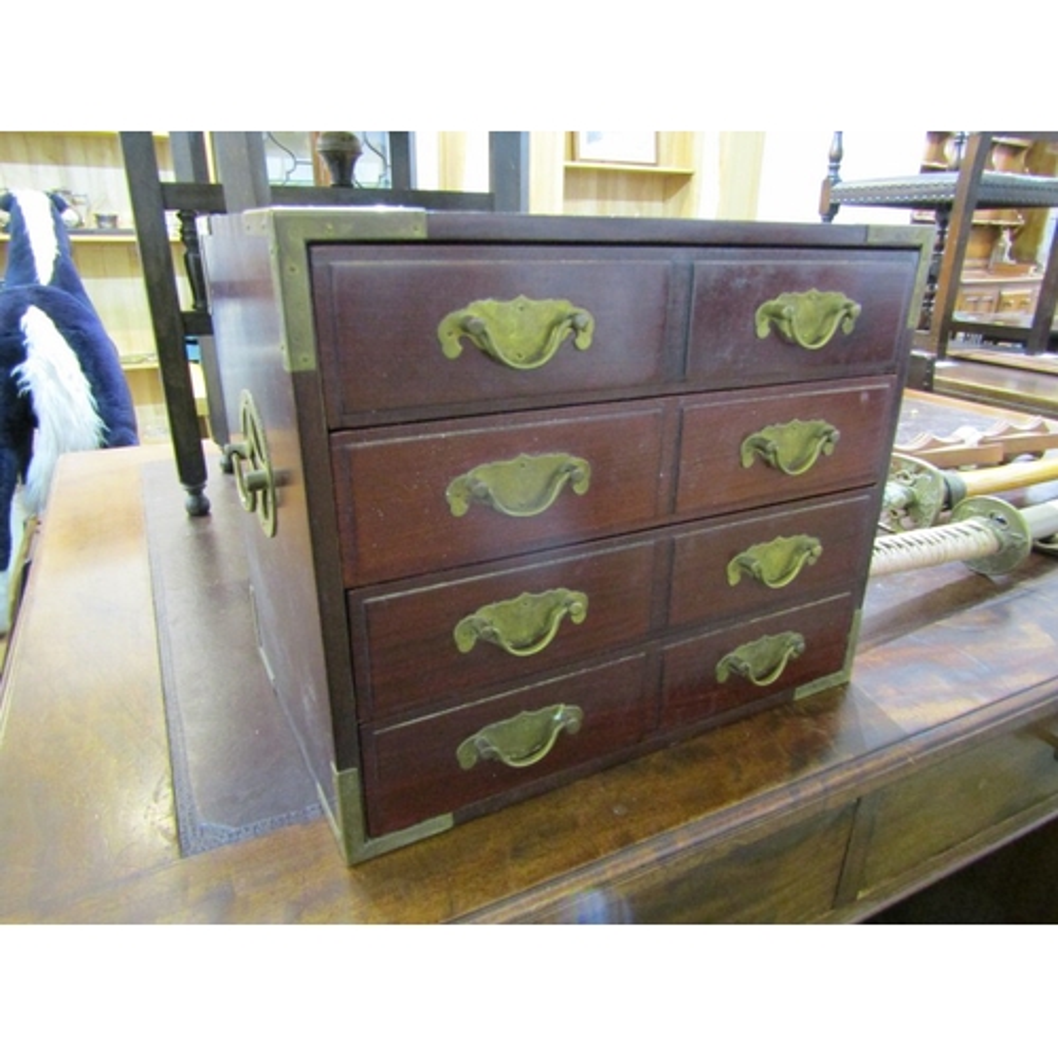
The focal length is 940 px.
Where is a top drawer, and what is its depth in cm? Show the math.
Location: (487, 326)
Edge pixels: (318, 331), (665, 318)
Apparent span = √((665 - 318)² + (331 - 318)²) = 347 px
Actual span ≈ 17.9 cm
Depth = focal length × actual span / apparent span = 940 × 17.9 / 347 = 48.5 cm
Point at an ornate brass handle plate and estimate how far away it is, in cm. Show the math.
Location: (517, 331)
Edge pixels: (439, 333), (593, 326)
Apparent span = √((593 - 439)² + (333 - 326)²) = 154 px
Actual span ≈ 8.1 cm
Depth = focal length × actual span / apparent span = 940 × 8.1 / 154 = 49.4 cm
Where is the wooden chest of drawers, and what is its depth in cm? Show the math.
Location: (546, 483)
Edge pixels: (254, 585), (902, 362)
Apparent span = √((902 - 254)² + (585 - 362)²) = 685 px
Actual span ≈ 40.5 cm
Depth = focal length × actual span / apparent span = 940 × 40.5 / 685 = 55.6 cm
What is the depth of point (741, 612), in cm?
67.0
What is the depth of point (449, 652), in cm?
55.0
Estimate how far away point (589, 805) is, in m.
0.622
